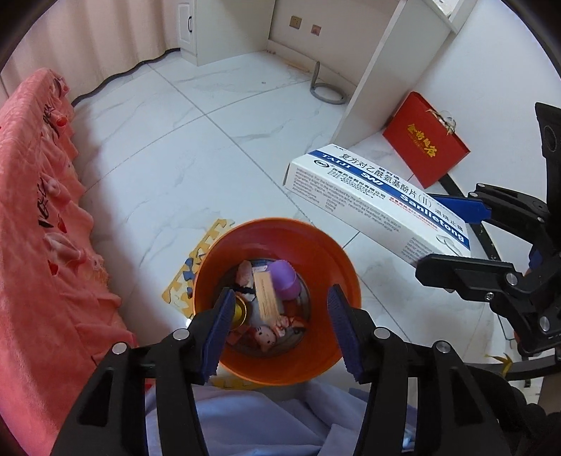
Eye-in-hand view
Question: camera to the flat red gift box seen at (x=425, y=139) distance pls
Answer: 756 millimeters

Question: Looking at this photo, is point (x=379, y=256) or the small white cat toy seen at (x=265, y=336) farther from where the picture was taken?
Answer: point (x=379, y=256)

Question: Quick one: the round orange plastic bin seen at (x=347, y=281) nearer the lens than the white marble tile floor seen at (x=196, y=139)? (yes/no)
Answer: yes

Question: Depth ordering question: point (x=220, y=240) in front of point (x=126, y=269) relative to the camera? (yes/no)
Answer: yes

